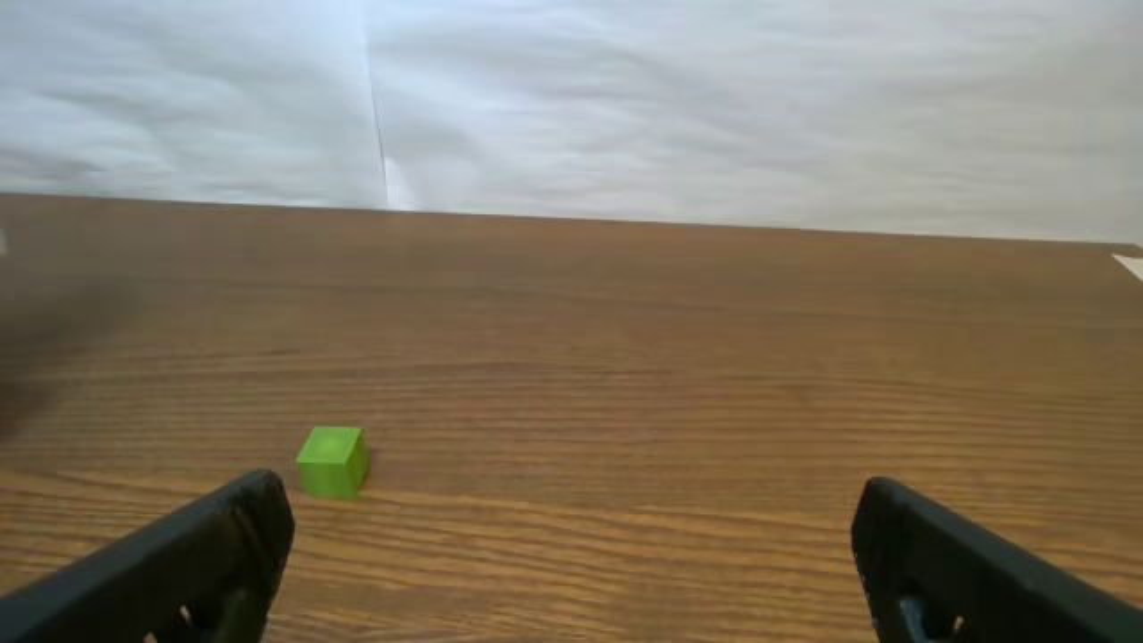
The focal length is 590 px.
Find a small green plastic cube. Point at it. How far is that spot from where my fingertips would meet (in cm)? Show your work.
Where the fingertips would meet: pixel (570, 507), depth ≈ 9.9 cm
Small green plastic cube: pixel (334, 456), depth ≈ 30.0 cm
Ahead = object depth - fingertip depth = 30.0 - 9.9 = 20.1 cm
Right of the fingertips ≈ -12.1 cm
Down from the fingertips ≈ 3.6 cm
Straight-line distance = sqrt(ahead^2 + right^2 + down^2) = sqrt(20.1^2 + (-12.1)^2 + 3.6^2) = 23.7 cm
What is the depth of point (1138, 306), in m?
0.507
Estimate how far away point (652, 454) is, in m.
0.344
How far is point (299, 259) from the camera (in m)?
0.548
